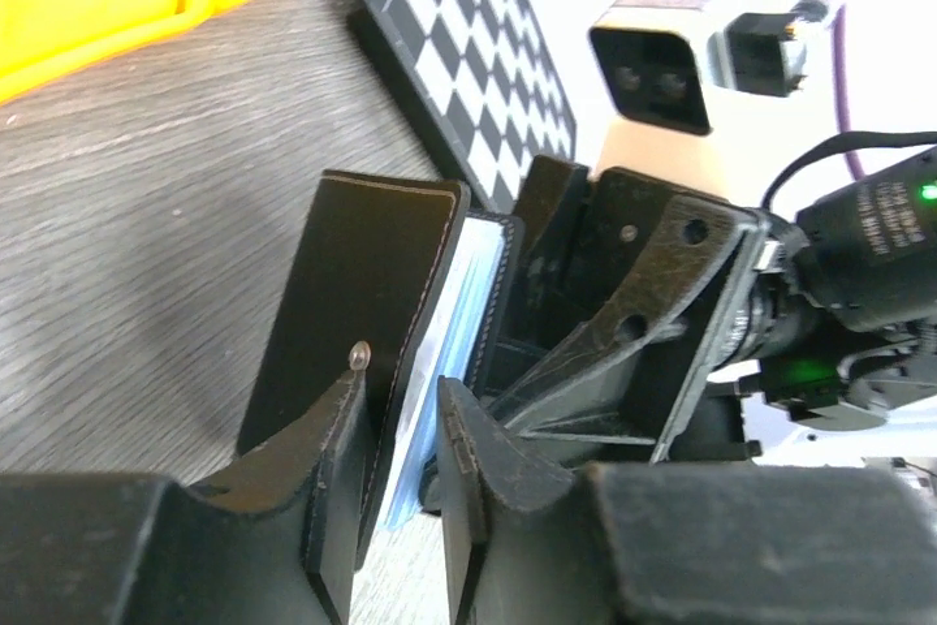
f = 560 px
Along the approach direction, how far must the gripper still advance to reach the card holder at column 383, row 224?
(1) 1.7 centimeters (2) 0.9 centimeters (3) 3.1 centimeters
(3) 3.1 centimeters
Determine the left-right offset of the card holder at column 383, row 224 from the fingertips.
Left by 0.3 centimeters.
